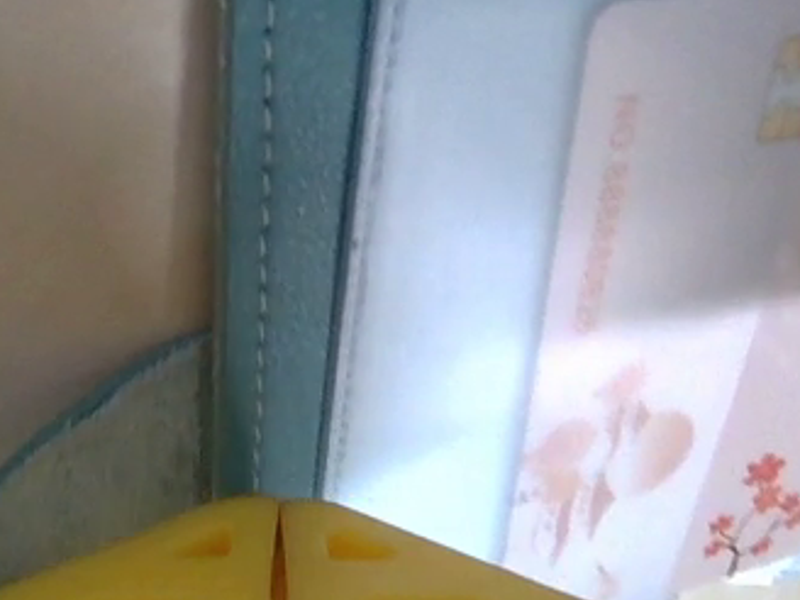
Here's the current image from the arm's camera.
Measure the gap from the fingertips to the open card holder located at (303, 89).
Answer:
about 4.5 centimeters
